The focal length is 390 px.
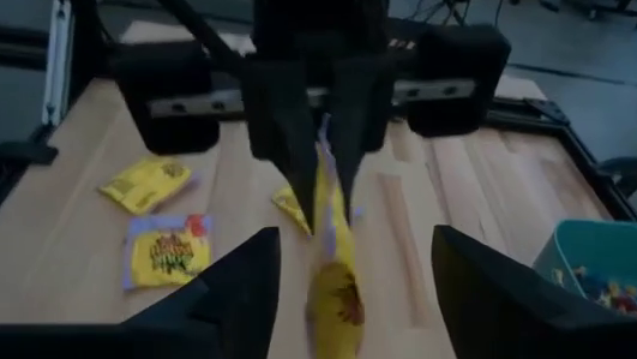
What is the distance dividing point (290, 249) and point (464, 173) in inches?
10.98

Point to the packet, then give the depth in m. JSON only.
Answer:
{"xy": [331, 281], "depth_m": 0.090}

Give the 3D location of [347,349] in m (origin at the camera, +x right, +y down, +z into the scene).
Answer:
(0.007, 0.039, 0.091)

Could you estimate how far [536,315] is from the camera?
0.061 metres

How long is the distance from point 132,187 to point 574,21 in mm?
4619

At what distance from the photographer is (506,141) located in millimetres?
612

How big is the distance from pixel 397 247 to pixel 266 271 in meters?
0.359

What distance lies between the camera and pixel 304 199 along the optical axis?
157mm

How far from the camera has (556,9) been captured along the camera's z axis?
4008 mm

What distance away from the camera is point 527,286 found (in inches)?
2.74

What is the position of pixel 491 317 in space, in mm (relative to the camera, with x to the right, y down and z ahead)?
(32, 26, 74)

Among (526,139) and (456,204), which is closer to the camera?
(456,204)

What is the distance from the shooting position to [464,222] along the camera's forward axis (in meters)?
0.472

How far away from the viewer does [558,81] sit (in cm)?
281.9

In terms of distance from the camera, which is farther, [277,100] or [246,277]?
[277,100]

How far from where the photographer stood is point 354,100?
0.175 m

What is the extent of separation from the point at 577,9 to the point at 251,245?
5188 millimetres

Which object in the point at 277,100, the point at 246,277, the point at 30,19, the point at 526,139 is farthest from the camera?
the point at 30,19
